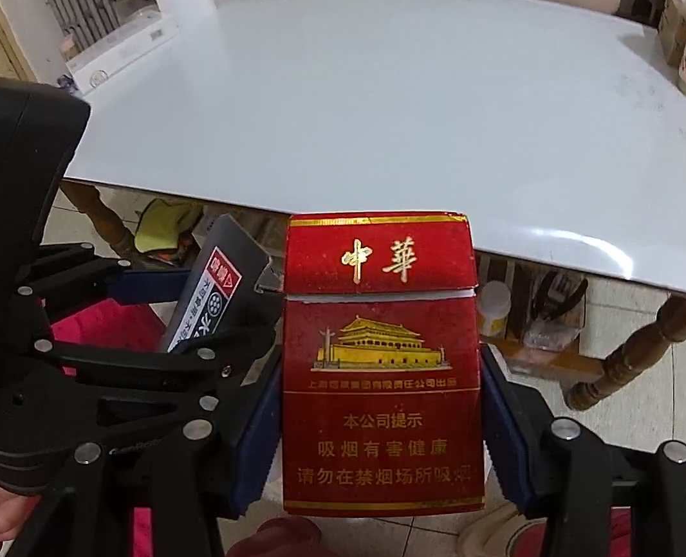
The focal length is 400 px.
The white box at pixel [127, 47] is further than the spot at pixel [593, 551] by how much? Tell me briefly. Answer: The gap is 17 in.
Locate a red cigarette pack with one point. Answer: [381, 365]
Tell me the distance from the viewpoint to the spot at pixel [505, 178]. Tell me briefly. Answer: Approximately 10 in.
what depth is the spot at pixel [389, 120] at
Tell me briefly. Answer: Somewhere near 12 in.
